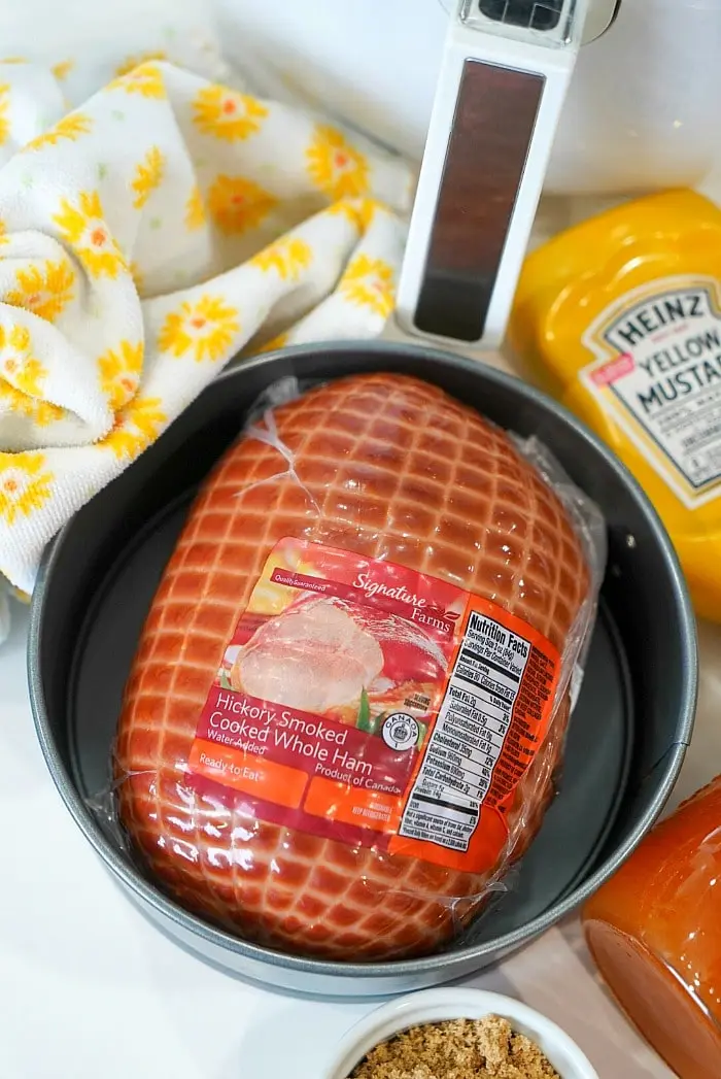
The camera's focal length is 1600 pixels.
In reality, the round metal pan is 209 mm wide.
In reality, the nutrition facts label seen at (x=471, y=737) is 25 mm wide.
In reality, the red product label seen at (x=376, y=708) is 90 mm wide.
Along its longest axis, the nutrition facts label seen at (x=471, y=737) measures 63 mm.
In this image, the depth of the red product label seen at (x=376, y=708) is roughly 436 mm.
